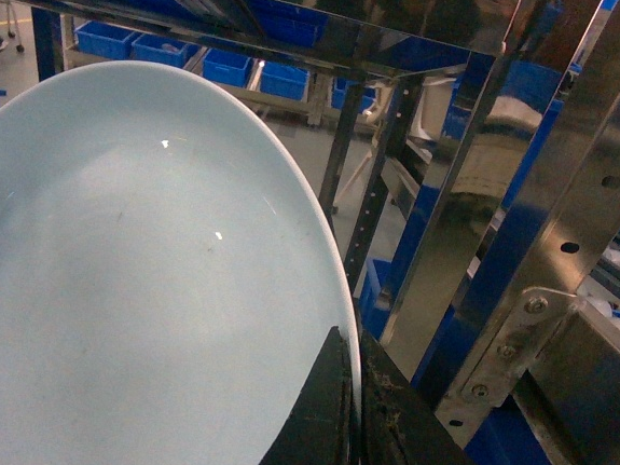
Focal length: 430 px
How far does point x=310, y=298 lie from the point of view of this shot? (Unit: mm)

103 millimeters

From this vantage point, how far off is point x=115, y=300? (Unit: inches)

5.3 inches

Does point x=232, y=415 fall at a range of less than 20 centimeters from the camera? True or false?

True

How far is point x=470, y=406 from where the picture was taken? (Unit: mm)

372 millimeters

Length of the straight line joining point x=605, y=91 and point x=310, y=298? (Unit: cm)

24.2 centimeters

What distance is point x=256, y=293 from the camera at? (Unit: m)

0.117 meters

